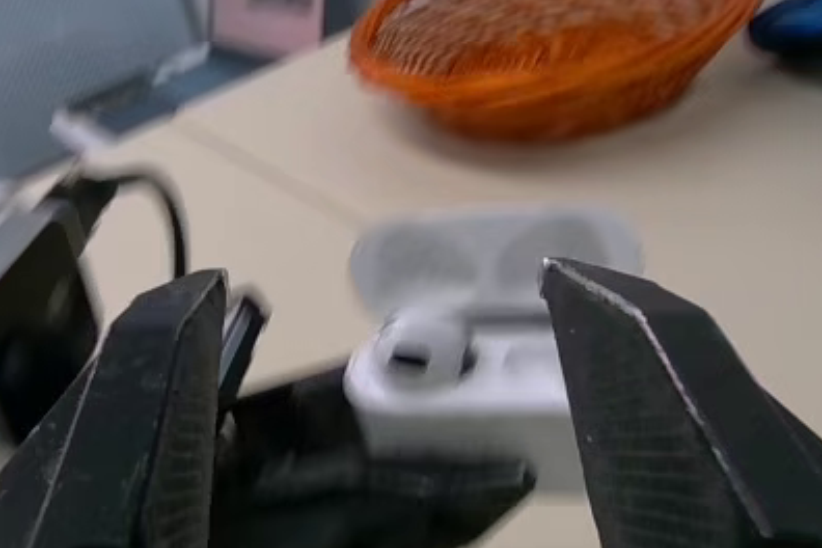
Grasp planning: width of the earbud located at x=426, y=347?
Best guess: 1.8cm.

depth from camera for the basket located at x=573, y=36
The camera is 62.7cm from the basket located at x=573, y=36.

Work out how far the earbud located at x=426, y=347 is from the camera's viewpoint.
About 14.7cm.

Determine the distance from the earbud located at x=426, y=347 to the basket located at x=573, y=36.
Close to 53.7cm.

